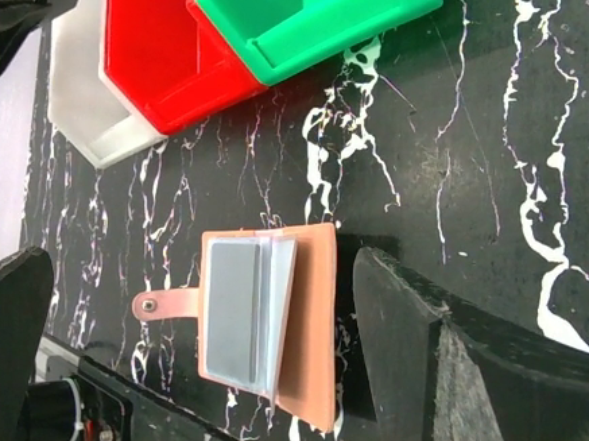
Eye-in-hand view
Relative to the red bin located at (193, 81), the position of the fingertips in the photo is lower.
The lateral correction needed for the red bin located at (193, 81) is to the left.
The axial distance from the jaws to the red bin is 22.1cm.
